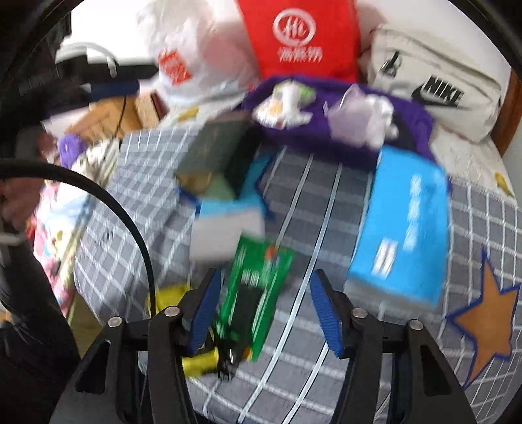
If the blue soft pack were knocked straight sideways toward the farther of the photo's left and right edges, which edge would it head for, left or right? left
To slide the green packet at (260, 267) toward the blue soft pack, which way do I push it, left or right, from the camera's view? right
